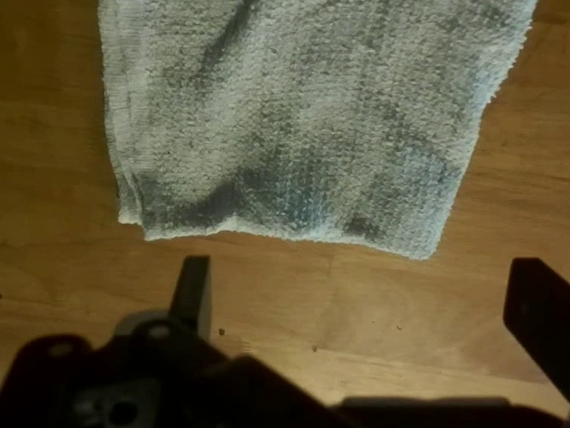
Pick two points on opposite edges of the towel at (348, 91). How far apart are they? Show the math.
Physical size ≈ 18.9 cm
Edges: (105, 91), (494, 91)
Size in pixels = 494 - 105 = 389 px
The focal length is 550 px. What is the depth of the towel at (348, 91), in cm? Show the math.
Depth = focal length × physical size / size in pixels = 550 × 18.9 / 389 = 26.7 cm
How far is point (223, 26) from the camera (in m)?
0.258
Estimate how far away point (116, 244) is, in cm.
36.4
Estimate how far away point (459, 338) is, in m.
0.373
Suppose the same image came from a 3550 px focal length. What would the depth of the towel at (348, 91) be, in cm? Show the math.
Depth = focal length × physical size / size in pixels = 3550 × 18.9 / 389 = 172.5 cm
